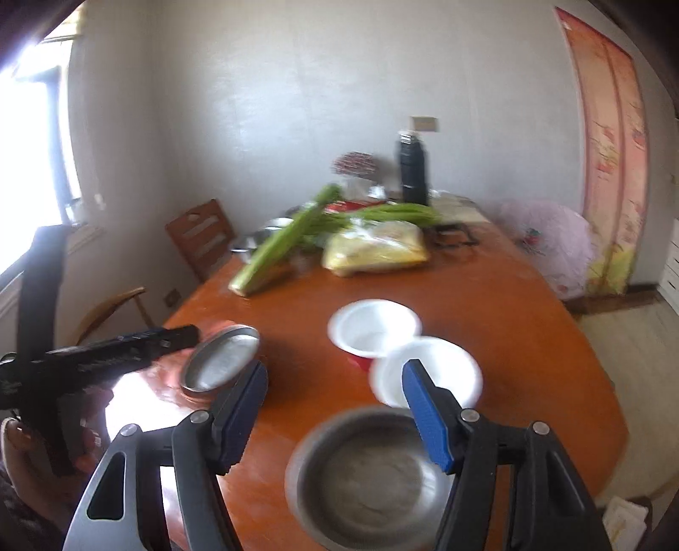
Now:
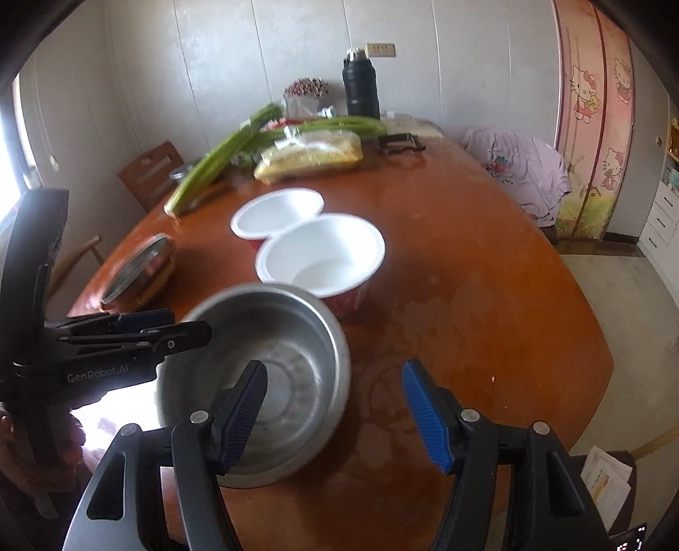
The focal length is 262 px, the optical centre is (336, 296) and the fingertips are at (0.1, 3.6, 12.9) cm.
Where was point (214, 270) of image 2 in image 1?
[302, 369]
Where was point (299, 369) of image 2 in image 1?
[410, 468]
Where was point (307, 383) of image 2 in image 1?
[418, 478]
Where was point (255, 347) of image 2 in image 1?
[373, 453]
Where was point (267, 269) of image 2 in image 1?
[385, 392]
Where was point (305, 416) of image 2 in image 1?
[413, 502]
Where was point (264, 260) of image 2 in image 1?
[381, 384]
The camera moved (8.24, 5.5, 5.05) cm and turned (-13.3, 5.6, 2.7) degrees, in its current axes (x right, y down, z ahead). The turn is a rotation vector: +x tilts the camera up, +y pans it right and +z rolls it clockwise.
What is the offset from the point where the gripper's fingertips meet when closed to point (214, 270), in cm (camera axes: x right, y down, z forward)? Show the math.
Match in image 1: (302, 369)
Lens distortion: too large to triangulate
Depth by eye ~ 30.9 cm
Right of the camera ~ -15.6 cm
Down from the camera ~ -3.4 cm
Offset = (right, down, depth) - fingertips = (-15.6, -3.4, 30.9) - (0.1, 3.6, 12.9) = (-15.7, -7.0, 18.0) cm
Is that point where the fingertips would close? no
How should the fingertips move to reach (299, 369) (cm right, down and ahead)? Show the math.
Match in image 1: (410, 468)
Lens distortion: too large to triangulate
Depth by eye ~ 18.9 cm
Right of the camera ~ -2.7 cm
Down from the camera ~ 5.5 cm
Offset = (right, down, depth) - fingertips = (-2.7, 5.5, 18.9) - (0.1, 3.6, 12.9) = (-2.8, 1.9, 6.0) cm
Is that point where the fingertips would close? no
